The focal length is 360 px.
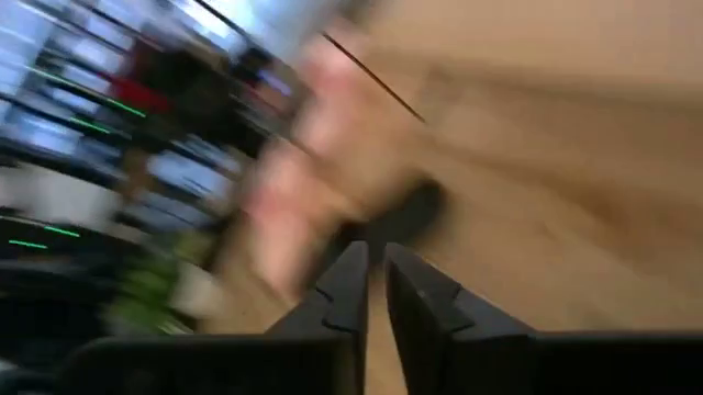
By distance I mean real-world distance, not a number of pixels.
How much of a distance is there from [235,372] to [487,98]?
40.2 centimetres

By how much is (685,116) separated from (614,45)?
9.1 centimetres

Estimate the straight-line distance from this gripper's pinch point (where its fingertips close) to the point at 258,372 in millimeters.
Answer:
76

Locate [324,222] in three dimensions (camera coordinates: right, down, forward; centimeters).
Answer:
(-3.4, 3.6, 49.5)

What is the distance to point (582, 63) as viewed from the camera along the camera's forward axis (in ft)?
1.070

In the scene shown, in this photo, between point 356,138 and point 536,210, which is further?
point 356,138

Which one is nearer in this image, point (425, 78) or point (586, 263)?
point (586, 263)

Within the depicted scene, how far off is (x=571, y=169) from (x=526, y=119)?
6.9cm

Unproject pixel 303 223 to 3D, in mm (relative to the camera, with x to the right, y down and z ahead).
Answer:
(-67, 40, 524)

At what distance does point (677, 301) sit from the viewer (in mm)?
234

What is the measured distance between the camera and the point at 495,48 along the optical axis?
396 mm

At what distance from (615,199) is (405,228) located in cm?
19.4

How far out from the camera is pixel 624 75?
299 mm

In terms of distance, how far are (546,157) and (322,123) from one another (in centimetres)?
34.6

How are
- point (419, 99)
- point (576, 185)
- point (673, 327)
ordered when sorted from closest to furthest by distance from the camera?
point (673, 327), point (576, 185), point (419, 99)

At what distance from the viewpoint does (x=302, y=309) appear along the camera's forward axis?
65mm

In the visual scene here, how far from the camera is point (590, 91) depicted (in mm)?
313

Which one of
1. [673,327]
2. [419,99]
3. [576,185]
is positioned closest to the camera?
[673,327]

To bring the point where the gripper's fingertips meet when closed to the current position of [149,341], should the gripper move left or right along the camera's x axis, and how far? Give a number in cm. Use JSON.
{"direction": "left", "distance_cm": 3.0}

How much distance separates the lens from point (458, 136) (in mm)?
392

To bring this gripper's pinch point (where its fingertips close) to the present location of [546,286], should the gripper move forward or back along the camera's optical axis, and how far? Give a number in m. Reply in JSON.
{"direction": "forward", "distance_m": 0.179}

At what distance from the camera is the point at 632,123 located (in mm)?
284

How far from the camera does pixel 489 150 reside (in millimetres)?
362

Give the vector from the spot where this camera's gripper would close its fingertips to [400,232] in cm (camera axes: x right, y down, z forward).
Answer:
(4.6, 2.2, 29.5)

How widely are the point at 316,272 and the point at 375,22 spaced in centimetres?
39.9

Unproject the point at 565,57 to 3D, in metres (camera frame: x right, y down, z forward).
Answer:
(0.205, -0.132, 0.339)
